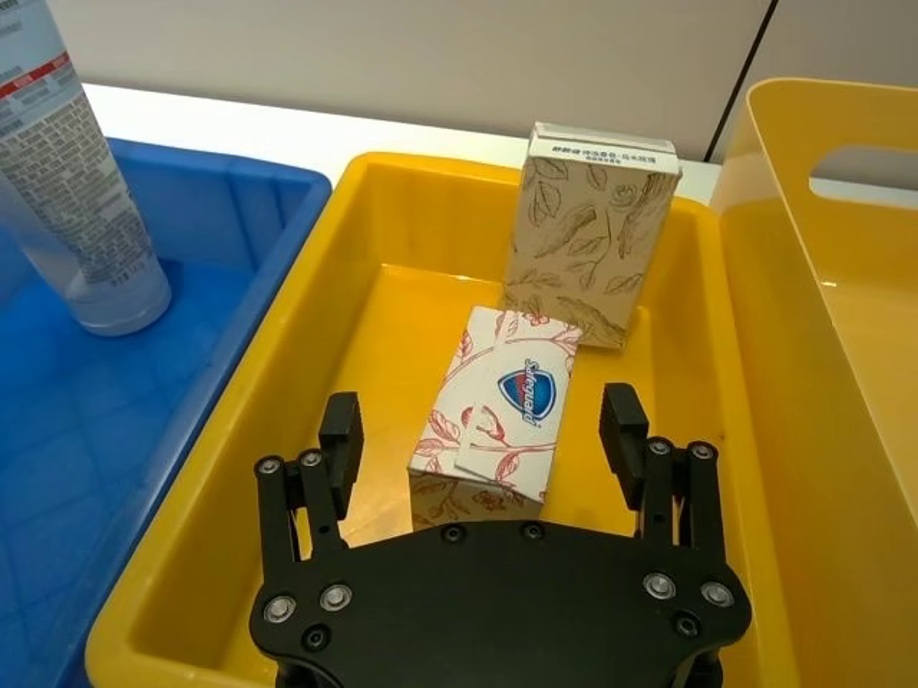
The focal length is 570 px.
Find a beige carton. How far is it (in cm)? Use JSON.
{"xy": [590, 235], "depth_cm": 24.8}
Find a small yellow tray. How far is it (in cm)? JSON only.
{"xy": [322, 330], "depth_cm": 25.0}
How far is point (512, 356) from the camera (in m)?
0.162
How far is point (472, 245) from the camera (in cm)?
30.9
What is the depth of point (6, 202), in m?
0.218
